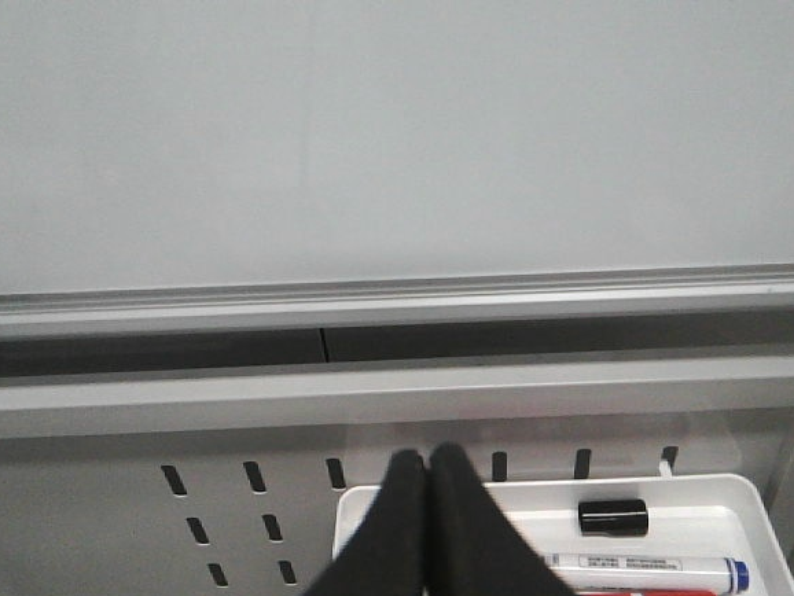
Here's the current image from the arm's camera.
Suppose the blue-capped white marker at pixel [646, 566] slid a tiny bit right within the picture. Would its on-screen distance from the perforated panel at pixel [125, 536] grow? Yes.
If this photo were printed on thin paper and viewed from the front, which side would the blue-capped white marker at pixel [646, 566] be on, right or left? Right.
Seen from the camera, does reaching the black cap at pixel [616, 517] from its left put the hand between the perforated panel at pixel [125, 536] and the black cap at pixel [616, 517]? Yes.
